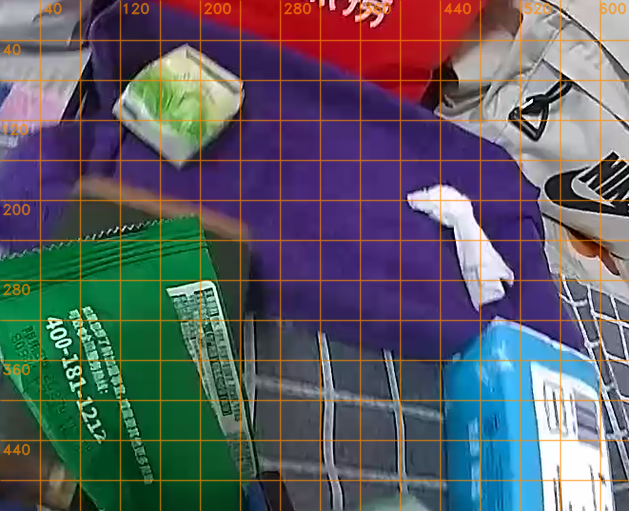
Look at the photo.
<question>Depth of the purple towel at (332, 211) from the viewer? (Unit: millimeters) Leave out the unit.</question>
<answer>368</answer>
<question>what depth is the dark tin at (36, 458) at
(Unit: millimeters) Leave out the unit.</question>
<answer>150</answer>
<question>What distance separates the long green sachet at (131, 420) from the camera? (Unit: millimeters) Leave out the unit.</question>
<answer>93</answer>
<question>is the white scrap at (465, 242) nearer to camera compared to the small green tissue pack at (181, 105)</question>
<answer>No</answer>
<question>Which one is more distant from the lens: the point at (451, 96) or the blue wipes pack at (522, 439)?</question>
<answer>point at (451, 96)</answer>
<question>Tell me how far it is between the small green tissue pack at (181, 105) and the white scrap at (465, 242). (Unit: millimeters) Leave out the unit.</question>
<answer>207</answer>
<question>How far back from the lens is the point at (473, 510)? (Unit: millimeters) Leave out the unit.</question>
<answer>262</answer>
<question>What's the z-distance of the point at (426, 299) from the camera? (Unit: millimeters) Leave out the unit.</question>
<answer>361</answer>
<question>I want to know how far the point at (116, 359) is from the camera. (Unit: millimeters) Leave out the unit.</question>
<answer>92</answer>
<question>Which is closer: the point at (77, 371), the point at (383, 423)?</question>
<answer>point at (77, 371)</answer>
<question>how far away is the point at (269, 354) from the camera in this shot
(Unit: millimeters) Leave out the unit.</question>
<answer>285</answer>
